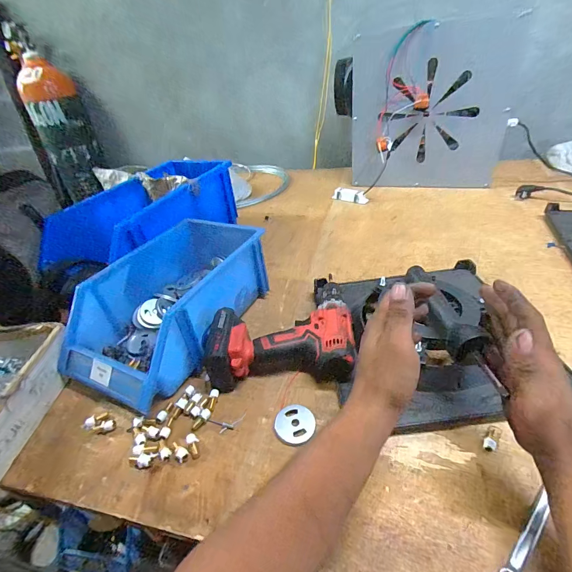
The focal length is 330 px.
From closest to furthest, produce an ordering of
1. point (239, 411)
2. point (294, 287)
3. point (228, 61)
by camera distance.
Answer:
point (239, 411), point (294, 287), point (228, 61)

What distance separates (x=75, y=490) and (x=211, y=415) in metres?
0.166

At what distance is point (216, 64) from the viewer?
1.226 metres

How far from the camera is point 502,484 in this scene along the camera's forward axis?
0.337m

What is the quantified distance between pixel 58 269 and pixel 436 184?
3.313 ft

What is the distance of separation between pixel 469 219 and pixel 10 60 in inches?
68.86

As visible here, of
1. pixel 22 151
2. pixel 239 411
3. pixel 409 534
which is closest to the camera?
pixel 409 534

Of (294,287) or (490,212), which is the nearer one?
(294,287)

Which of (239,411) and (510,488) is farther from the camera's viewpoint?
(239,411)

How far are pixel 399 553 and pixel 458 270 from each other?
469mm

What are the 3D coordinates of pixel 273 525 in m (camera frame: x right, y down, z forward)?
(-0.009, 0.189, 0.257)

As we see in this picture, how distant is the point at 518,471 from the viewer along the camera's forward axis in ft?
1.123

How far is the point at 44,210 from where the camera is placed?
69.9cm

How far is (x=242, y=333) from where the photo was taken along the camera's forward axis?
18.43 inches

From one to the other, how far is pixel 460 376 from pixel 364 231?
0.478m

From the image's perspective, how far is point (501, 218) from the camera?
80.4 cm

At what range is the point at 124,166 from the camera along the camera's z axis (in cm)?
152.5

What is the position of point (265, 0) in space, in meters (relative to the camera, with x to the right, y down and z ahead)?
(-0.066, -0.924, 1.053)

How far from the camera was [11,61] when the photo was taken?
1269mm

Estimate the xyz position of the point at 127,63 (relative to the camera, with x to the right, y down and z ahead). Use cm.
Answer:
(-63.3, -88.8, 129.9)

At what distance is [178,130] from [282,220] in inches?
31.44

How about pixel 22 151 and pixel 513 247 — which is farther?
pixel 22 151

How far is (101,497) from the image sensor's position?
1.202 feet
